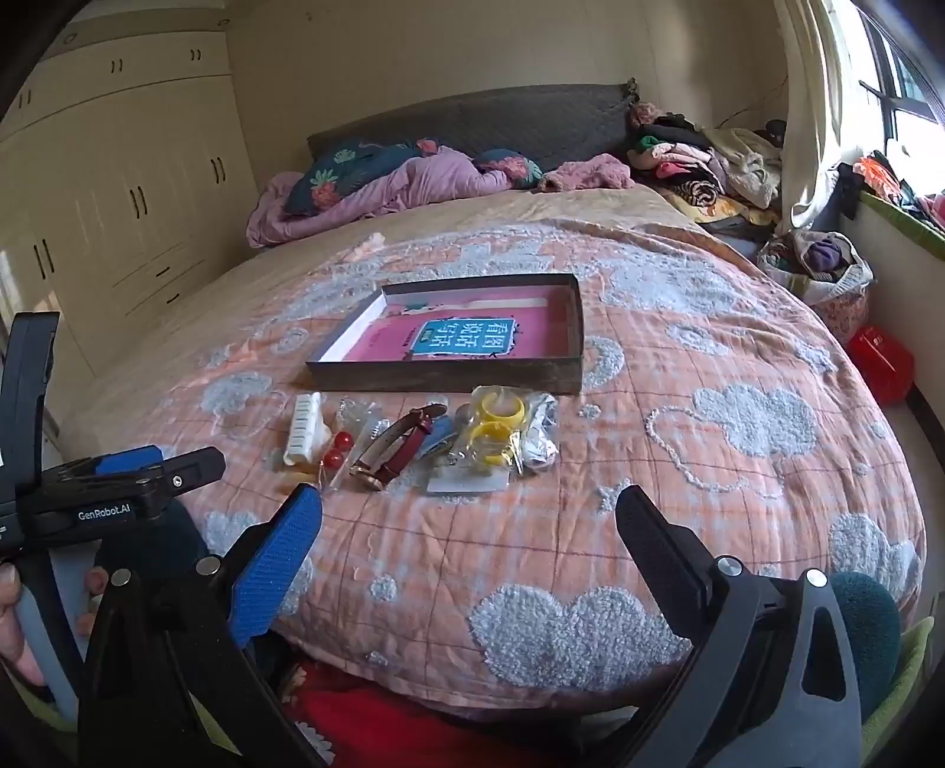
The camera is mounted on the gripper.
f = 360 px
[request] How far does the watch @ <414, 425> extend at its longest?
[reply] 9.2 cm
[request] Give the depth of the watch @ <414, 425> relative to the camera.
[reply] 28.8 cm
